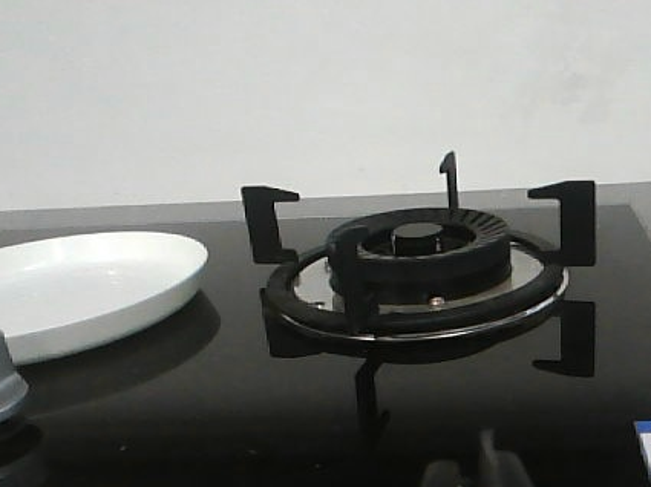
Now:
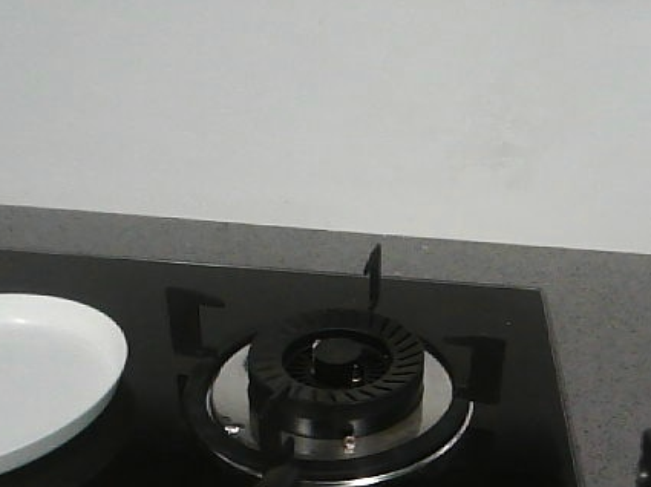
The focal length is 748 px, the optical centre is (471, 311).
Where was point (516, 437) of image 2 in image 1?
[620, 295]
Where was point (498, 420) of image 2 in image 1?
[598, 286]
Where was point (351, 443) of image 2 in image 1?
[439, 302]
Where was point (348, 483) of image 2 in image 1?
[440, 333]
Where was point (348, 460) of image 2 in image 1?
[437, 311]
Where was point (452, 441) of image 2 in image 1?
[549, 300]
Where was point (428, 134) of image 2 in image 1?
[495, 74]
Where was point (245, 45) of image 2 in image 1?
[310, 8]
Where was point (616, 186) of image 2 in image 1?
out of view
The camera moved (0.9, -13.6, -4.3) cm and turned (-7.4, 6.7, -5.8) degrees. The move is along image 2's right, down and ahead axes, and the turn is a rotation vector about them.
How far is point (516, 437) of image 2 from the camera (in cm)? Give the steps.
Same point in image 1: (620, 295)
Lens distortion: small
With the camera's turn undone = (620, 295) rotated by (7.4, -6.7, 5.8) degrees = (538, 209)
Shift in y = 209 - 437 = -228 px
Pixels from centre = 209 - 311 = -102 px
Depth = (focal length × move down - pixels from centre × move ahead) / shift = (748 × (-13.6) - (-102) × (-4.3)) / (-228) = (-10172.8 - 438.6) / (-228) = -10611.4 / (-228) = 46.5 cm
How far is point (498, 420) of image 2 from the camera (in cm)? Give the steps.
Same point in image 1: (598, 286)
Lens distortion: small
With the camera's turn undone = (598, 286) rotated by (7.4, -6.7, 5.8) degrees = (517, 198)
Shift in y = 198 - 420 = -222 px
Pixels from centre = 198 - 311 = -113 px
Depth = (focal length × move down - pixels from centre × move ahead) / shift = (748 × (-13.6) - (-113) × (-4.3)) / (-222) = (-10172.8 - 485.9) / (-222) = -10658.7 / (-222) = 48.0 cm
